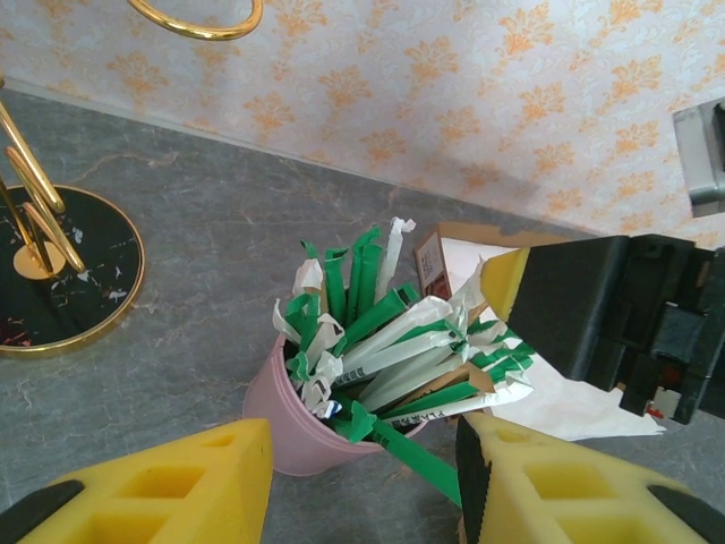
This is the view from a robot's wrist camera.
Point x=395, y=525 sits 39 centimetres from the camera.
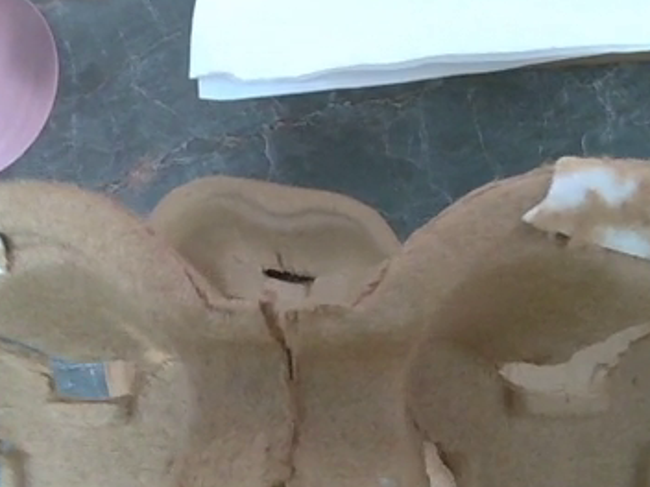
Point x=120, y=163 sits 34 centimetres from the camera.
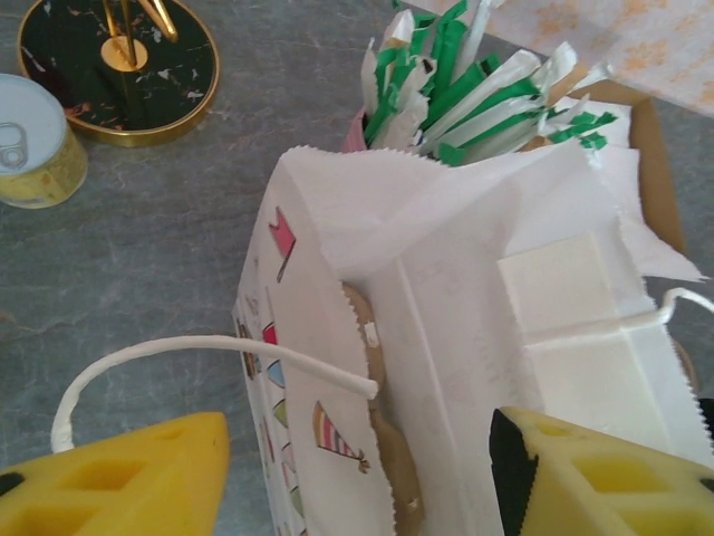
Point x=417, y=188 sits 15 centimetres from the camera.
